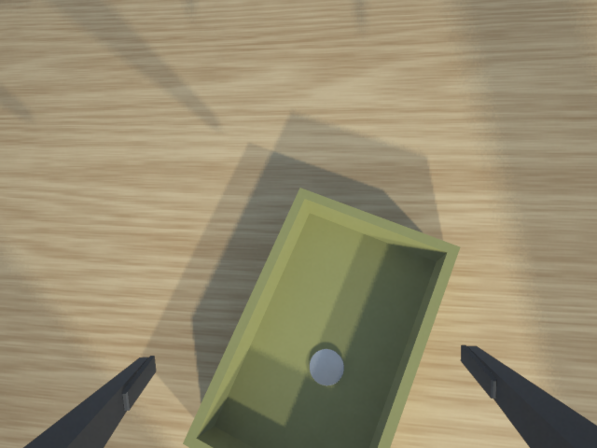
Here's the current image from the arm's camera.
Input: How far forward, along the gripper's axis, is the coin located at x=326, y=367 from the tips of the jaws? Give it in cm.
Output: The along-axis distance from the fingertips to the coin located at x=326, y=367 works out to 9 centimetres.
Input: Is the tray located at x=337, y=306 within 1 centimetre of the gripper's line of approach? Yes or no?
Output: No
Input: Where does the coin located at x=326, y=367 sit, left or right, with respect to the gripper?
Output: Aligning the TCP with the coin located at x=326, y=367 requires a shift to the right.
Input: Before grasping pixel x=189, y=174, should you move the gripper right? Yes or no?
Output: No
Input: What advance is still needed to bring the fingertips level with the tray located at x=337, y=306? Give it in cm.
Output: In the pointing direction, the distance still to close between the jaws and the tray located at x=337, y=306 is 10 centimetres.
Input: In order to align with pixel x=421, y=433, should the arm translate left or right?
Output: To reach pixel x=421, y=433, the hand has to go right.
